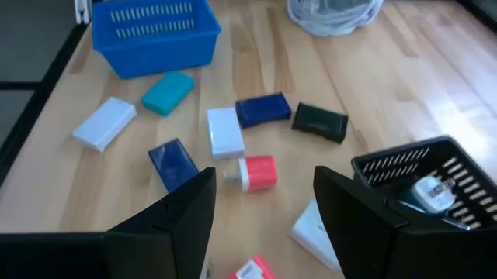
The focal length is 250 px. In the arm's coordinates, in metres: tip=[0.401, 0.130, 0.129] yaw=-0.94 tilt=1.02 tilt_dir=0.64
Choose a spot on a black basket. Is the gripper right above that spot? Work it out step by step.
Black basket: pixel (389, 170)
Where the gripper would land: (260, 258)
Offset right in the picture ≈ 0.130 m
Offset up in the picture ≈ 0.077 m
Picture right, in the arm's axes = (cos(yaw), sin(yaw)) = (cos(-0.94), sin(-0.94)) = (0.590, -0.808)
Picture up, in the arm's axes = (-sin(yaw), cos(yaw)) = (0.808, 0.590)
Move = offset right × picture right + offset up × picture up = 0.130 × (0.590, -0.808) + 0.077 × (0.808, 0.590) = (0.139, -0.060) m
Goal = tip + move = (0.401, 0.130) + (0.139, -0.060) = (0.540, 0.070) m
Distance to move = √(0.139² + (-0.060)²) = 0.151 m
Lined up (within 0.02 m)? 0.151 ≥ 0.02, so no
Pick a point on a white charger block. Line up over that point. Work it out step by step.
White charger block: pixel (95, 132)
Where the gripper would land: (260, 258)
Offset right in the picture ≈ -0.172 m
Offset up in the picture ≈ 0.116 m
Picture right, in the arm's axes = (cos(yaw), sin(yaw)) = (cos(-0.94), sin(-0.94)) = (0.590, -0.808)
Picture up, in the arm's axes = (-sin(yaw), cos(yaw)) = (0.808, 0.590)
Move = offset right × picture right + offset up × picture up = -0.172 × (0.590, -0.808) + 0.116 × (0.808, 0.590) = (-0.008, 0.207) m
Goal = tip + move = (0.401, 0.130) + (-0.008, 0.207) = (0.393, 0.337) m
Distance to move = √((-0.008)² + 0.207²) = 0.207 m
Lined up to begin with (within 0.02 m)? 0.207 ≥ 0.02, so no
